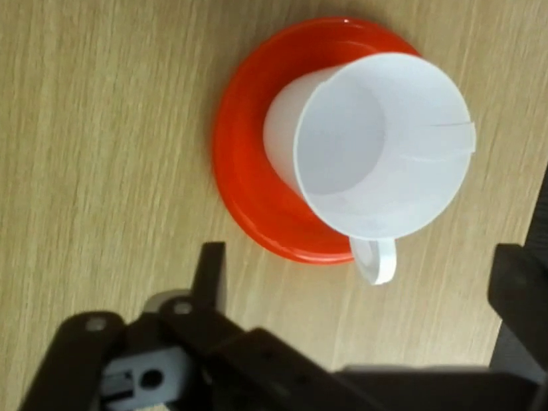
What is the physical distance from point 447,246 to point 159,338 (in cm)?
23.6

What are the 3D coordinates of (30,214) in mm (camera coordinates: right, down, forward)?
(-125, 4, 249)

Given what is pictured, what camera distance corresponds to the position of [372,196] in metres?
0.247

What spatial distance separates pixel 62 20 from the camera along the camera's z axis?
0.231 metres

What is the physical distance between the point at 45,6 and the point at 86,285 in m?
0.142

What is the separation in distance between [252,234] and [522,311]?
0.154 meters

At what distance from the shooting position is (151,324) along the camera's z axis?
11.5 centimetres

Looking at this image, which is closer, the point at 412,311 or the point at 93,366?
the point at 93,366

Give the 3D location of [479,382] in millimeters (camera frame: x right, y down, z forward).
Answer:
(39, 34, 94)

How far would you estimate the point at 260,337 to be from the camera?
0.097 metres

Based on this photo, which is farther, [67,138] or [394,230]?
[67,138]

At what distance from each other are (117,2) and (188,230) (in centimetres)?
12.1

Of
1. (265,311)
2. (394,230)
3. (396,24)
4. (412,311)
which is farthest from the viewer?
(412,311)

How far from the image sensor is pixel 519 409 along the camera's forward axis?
0.282ft

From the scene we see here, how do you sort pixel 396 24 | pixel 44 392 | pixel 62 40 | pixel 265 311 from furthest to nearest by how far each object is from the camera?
pixel 265 311 > pixel 396 24 > pixel 62 40 > pixel 44 392

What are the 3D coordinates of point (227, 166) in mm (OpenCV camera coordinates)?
(-24, -20, 255)

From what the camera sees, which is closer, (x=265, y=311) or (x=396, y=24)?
(x=396, y=24)

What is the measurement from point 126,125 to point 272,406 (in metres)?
0.197

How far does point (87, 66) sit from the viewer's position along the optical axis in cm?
23.8

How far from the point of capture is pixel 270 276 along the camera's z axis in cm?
28.6

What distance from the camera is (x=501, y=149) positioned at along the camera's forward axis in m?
0.299

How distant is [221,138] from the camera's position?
0.252 metres

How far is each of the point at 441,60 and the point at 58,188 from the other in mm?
221
